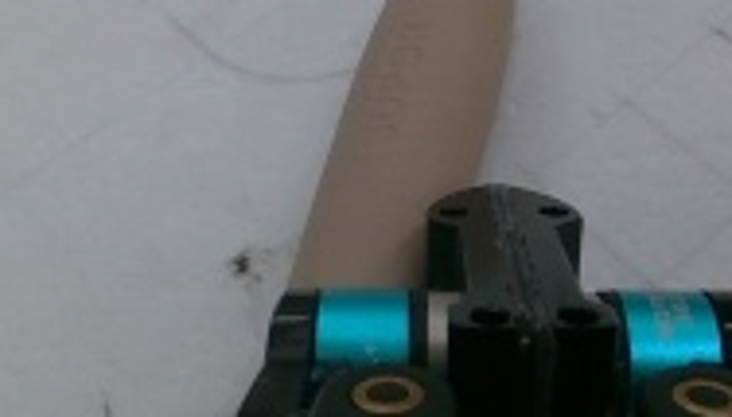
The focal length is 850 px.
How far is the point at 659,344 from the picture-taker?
0.247ft

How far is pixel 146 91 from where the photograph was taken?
14.5 centimetres

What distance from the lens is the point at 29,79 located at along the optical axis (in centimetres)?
15.2

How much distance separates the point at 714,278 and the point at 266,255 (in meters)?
0.062

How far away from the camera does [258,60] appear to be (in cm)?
14.4

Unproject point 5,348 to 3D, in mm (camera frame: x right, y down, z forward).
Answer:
(-52, 20, 123)

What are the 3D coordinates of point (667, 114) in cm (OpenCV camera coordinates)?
(4.4, -1.4, 12.2)

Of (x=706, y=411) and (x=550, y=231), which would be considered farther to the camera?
(x=550, y=231)

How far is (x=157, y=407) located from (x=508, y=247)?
55mm

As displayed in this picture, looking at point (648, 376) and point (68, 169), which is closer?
point (648, 376)

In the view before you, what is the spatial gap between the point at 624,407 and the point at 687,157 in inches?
2.14

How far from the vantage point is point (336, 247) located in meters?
0.099

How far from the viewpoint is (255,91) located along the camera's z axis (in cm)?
14.0

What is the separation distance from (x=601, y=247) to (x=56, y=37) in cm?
10.5

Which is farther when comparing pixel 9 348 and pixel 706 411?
pixel 9 348

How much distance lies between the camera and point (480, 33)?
114mm

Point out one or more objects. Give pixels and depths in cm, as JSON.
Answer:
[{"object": "wooden spatula", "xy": [418, 87], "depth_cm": 10.6}]

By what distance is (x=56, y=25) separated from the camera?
0.158 metres
